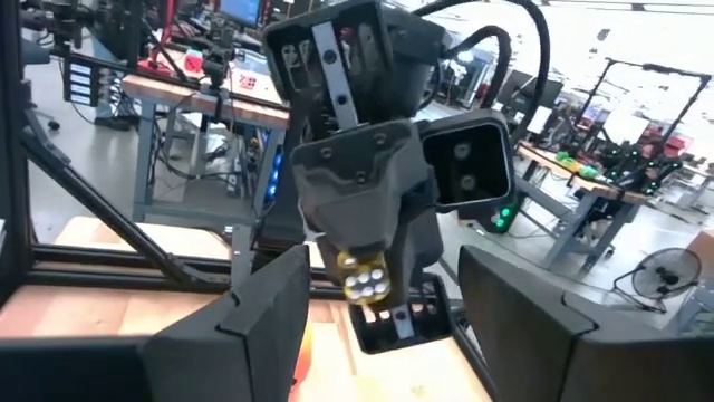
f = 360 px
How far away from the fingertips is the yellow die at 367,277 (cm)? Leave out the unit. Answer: 0.8
